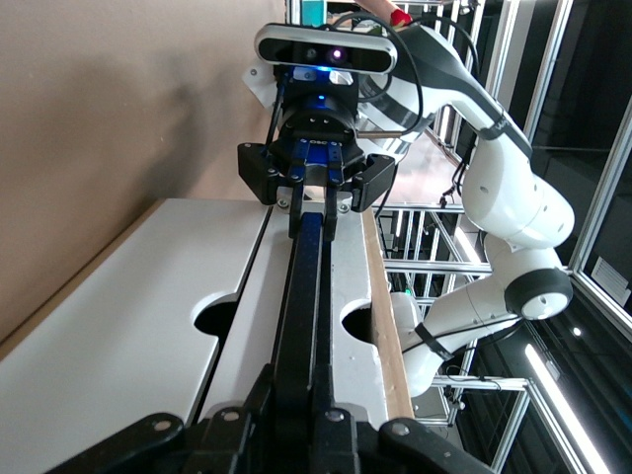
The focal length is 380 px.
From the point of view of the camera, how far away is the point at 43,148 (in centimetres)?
23.1

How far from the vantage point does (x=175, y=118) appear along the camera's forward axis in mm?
423

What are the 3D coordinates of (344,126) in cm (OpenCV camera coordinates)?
(2.2, -9.9, 32.9)

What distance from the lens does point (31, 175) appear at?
222 millimetres

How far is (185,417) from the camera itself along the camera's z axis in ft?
0.560

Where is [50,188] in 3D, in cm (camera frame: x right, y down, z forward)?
(-16.9, -3.4, 23.9)

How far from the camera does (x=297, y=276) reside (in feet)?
0.650

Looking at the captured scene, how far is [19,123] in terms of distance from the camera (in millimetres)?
212

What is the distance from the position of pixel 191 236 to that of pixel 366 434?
0.237 metres

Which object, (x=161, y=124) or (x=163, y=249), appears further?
(x=161, y=124)

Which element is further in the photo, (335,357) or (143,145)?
(143,145)

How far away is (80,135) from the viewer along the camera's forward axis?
0.265m

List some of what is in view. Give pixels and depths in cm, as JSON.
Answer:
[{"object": "notch", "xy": [359, 324], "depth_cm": 22.7}]

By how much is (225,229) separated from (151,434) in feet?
0.740

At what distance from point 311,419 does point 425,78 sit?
1.423 feet

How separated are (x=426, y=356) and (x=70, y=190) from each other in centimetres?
70.8

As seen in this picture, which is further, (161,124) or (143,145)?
(161,124)

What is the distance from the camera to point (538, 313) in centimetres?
60.4
